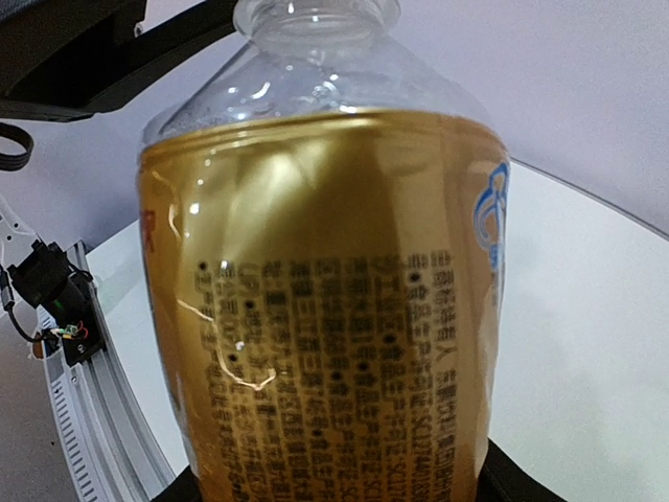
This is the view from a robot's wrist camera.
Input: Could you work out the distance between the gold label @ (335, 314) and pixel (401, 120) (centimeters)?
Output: Close to 3.0 cm.
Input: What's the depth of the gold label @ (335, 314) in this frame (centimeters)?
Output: About 5.0 cm from the camera.
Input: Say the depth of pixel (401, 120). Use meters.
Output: Looks like 0.051 m.
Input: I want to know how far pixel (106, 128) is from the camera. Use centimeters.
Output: It's 57.8 cm away.
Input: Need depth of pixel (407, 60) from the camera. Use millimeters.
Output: Depth: 675 mm.
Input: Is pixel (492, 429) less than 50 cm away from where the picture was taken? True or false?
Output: True.
